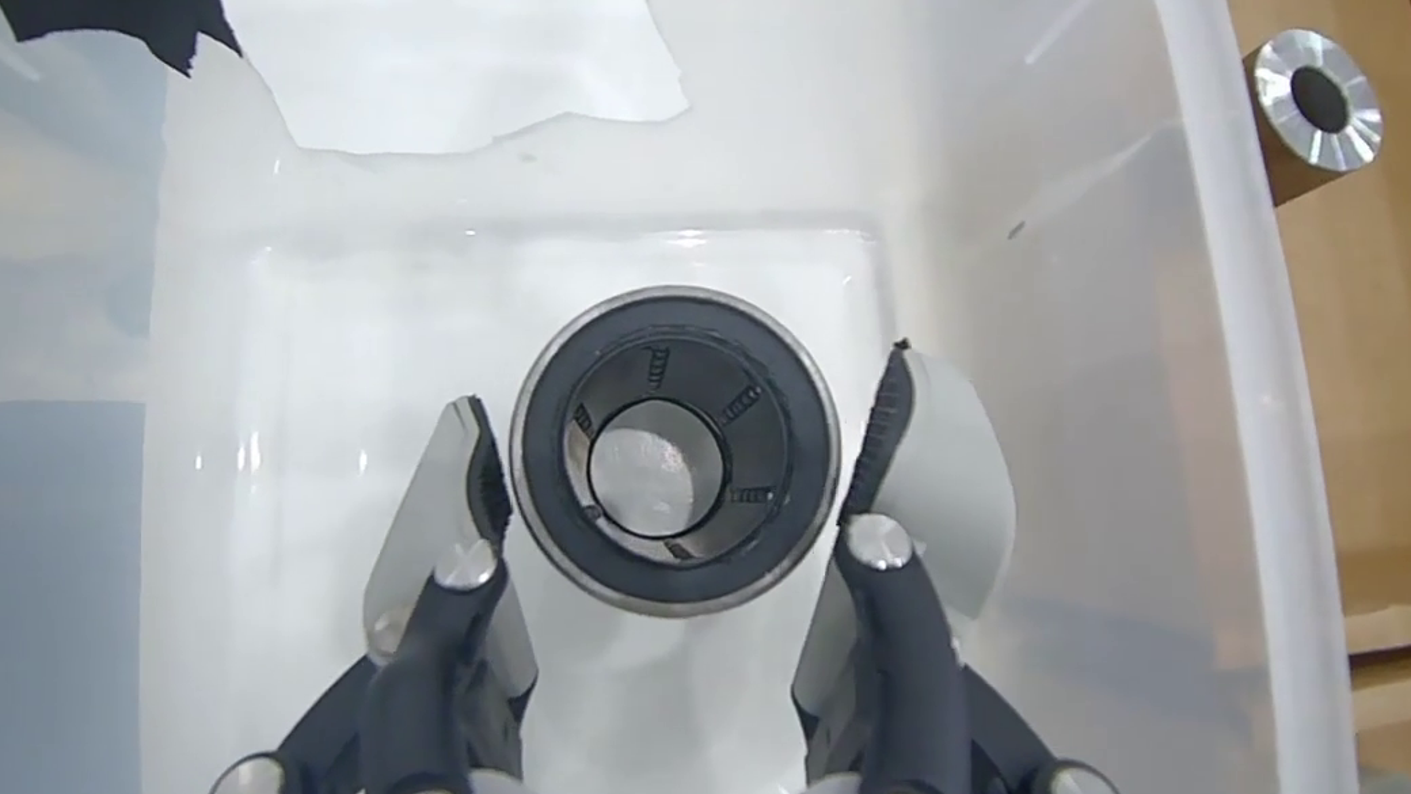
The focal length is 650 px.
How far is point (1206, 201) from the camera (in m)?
0.09
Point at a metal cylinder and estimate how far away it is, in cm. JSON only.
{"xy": [1316, 107], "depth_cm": 14.2}
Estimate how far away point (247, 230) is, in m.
0.17
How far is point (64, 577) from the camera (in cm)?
15.1
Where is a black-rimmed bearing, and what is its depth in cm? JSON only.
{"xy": [670, 430], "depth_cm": 16.6}
